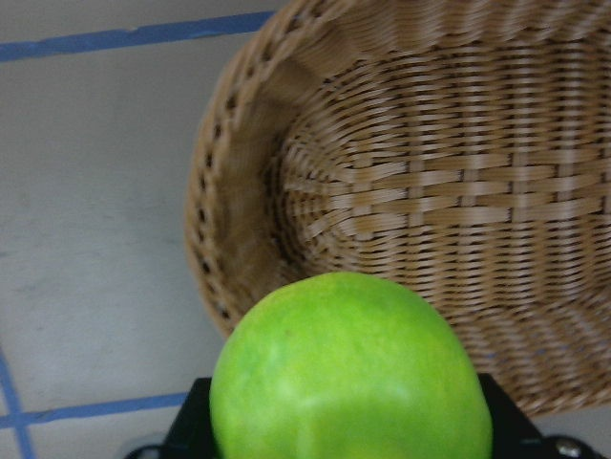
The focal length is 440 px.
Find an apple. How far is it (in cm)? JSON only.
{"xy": [342, 367], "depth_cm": 12.5}
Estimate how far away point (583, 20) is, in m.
0.250
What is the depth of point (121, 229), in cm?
28.0
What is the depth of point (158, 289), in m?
0.291
